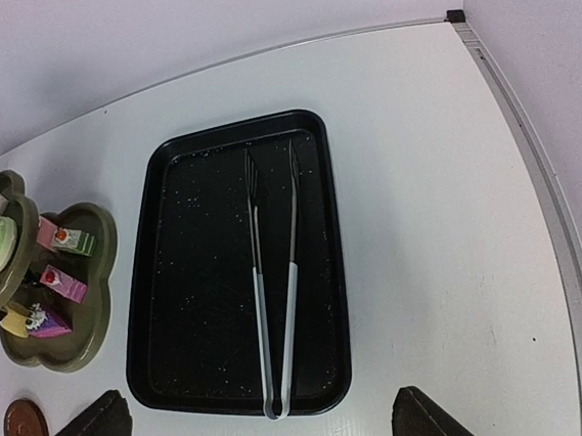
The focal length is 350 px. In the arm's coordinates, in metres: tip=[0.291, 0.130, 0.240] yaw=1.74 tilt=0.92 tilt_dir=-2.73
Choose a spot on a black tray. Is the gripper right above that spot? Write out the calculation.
Black tray: pixel (192, 336)
Where the gripper would land: (338, 390)
Error right in the image ≈ -0.156 m
Error up in the image ≈ 0.062 m
Image right, in the arm's axes = (cos(yaw), sin(yaw)) = (cos(1.74), sin(1.74)) = (-0.168, 0.986)
Image up, in the arm's axes = (-sin(yaw), cos(yaw)) = (-0.986, -0.168)
Move = error right × image right + error up × image up = -0.156 × (-0.168, 0.986) + 0.062 × (-0.986, -0.168) = (-0.035, -0.164) m
Target = tip + move = (0.291, 0.130) + (-0.035, -0.164) = (0.256, -0.034) m
Distance to move = √((-0.035)² + (-0.164)²) = 0.168 m
Lined up (within 0.02 m)? 0.168 ≥ 0.02, so no
